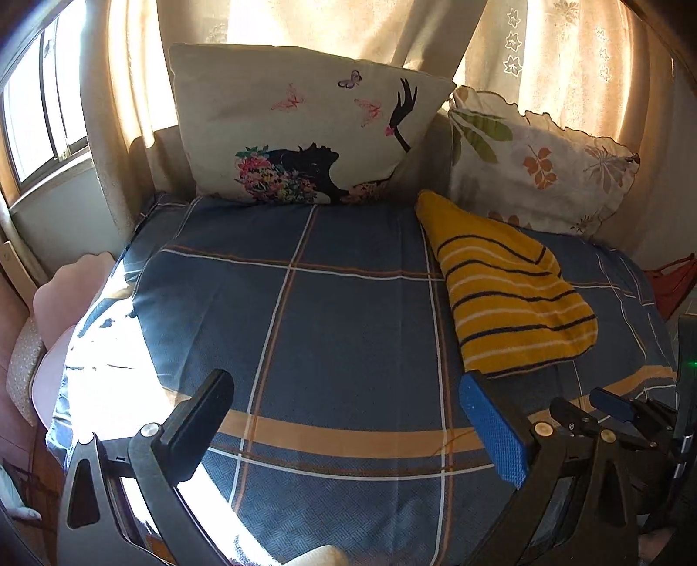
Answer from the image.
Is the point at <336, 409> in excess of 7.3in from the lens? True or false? True.
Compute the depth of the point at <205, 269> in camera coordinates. That's 13.0in.
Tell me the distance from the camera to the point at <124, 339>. Somewhere near 10.0in.
